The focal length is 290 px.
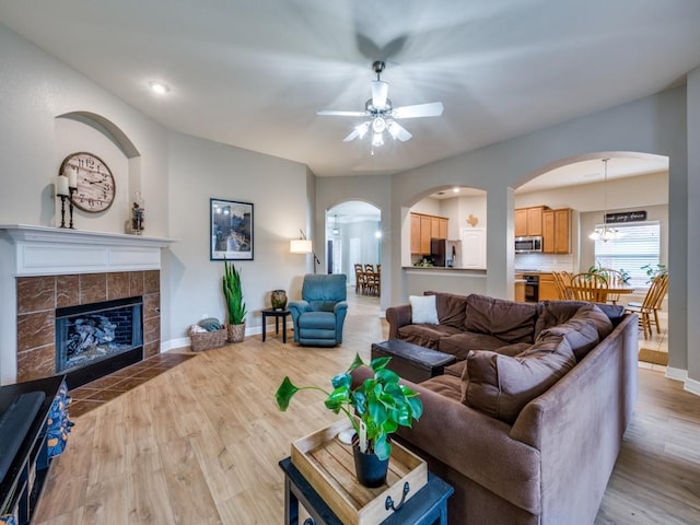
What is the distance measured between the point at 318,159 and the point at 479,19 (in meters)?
3.38

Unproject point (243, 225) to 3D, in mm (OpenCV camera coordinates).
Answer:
(-1716, -590, 4723)

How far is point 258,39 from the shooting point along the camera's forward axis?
2.33 metres

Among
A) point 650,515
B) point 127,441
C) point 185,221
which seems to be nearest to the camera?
point 650,515

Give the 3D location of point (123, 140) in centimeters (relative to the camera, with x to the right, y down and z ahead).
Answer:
(-265, -143, 343)

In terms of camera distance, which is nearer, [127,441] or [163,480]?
[163,480]

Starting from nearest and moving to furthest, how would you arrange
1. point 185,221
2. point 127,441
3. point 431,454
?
point 431,454
point 127,441
point 185,221

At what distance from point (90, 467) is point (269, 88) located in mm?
3354

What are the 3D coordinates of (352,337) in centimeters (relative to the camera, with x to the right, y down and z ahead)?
(4, 120, 471)

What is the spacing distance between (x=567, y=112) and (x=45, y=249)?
5.57 metres

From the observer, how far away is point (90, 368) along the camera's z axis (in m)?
2.97

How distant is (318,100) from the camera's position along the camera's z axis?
3.21 meters

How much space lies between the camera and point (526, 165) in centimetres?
414

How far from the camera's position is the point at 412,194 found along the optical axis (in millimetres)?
5738

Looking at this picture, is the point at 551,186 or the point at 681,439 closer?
the point at 681,439

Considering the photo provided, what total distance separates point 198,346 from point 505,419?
3906mm

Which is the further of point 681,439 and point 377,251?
point 377,251

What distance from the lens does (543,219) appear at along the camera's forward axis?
275 inches

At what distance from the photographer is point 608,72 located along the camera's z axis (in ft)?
9.14

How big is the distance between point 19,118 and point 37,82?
38cm

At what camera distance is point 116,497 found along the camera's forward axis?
5.19 ft

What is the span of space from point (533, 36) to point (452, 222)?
593 centimetres

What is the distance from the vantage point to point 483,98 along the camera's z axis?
3201mm
